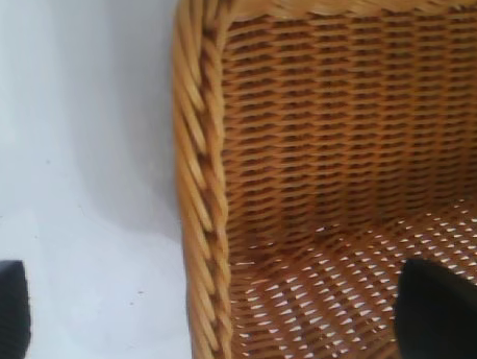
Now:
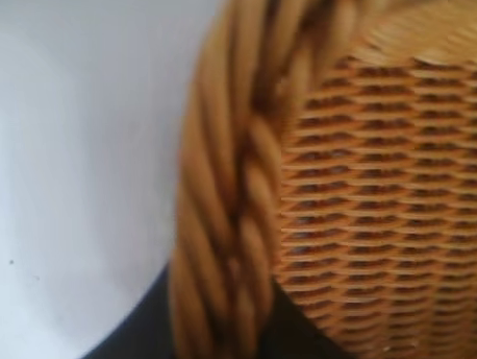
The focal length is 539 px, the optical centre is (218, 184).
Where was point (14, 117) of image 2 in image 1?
[40, 47]
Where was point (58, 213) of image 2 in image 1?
[68, 119]
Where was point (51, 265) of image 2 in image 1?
[63, 158]
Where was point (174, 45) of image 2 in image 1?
[148, 1]
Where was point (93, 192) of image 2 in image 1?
[92, 105]
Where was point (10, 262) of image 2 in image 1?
[35, 153]
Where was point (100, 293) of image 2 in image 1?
[97, 182]
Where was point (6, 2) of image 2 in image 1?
out of view
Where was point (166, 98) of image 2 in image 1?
[143, 39]
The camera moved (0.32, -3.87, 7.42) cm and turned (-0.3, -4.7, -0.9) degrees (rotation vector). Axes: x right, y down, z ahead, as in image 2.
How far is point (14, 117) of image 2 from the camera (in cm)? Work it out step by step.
Same point in image 1: (40, 47)
Lens distortion: small
Without the rotation = (40, 47) rotated by (0.3, 4.7, 0.9) degrees = (90, 45)
Disparity in x = 90 - 14 = 76 px
Pixels from centre = 90 - 218 = -128 px
Depth = (focal length * move right - pixels from centre * move ahead) / disparity = (539 * 0.32 - (-128) * 7.42) / 76 = (172.48 - (-949.76)) / 76 = 1122.24 / 76 = 14.8 cm
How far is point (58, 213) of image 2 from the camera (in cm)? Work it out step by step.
Same point in image 1: (68, 119)
Lens distortion: small
Without the rotation = (68, 119) rotated by (0.3, 4.7, 0.9) degrees = (116, 115)
Disparity in y = 115 - 213 = -98 px
Pixels from centre = 115 - 184 = -69 px
Depth = (focal length * move down - pixels from centre * move ahead) / disparity = (539 * (-3.87) - (-69) * 7.42) / (-98) = (-2085.93 - (-511.98)) / (-98) = -1573.95 / (-98) = 16.1 cm
